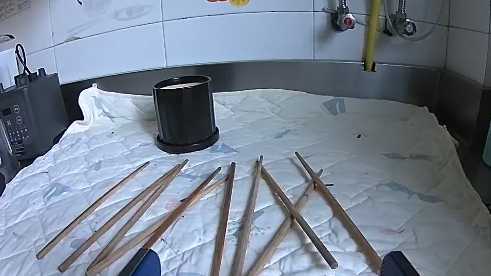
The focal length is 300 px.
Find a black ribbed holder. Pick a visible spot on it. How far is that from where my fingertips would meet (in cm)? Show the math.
Where the fingertips would meet: at (271, 249), depth ≈ 12.9 cm
Black ribbed holder: at (181, 99), depth ≈ 44.9 cm
Forward = object depth - fingertip depth = 44.9 - 12.9 = 32.0 cm
Right of the fingertips ≈ -13.8 cm
Down from the fingertips ≈ -14.3 cm
Total distance = sqrt(forward^2 + right^2 + down^2) = sqrt(32.0^2 + (-13.8)^2 + (-14.3)^2) = 37.7 cm
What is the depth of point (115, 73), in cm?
62.5
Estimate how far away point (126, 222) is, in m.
0.324
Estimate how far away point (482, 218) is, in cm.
30.2
